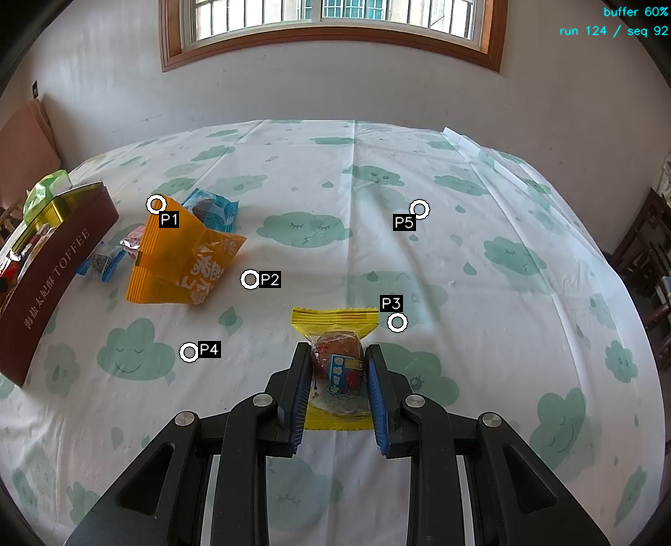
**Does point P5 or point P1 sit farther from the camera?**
point P5

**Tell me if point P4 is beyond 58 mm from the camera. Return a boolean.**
true

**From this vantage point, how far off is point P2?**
162 mm

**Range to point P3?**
144 mm

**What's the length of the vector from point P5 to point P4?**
214 mm

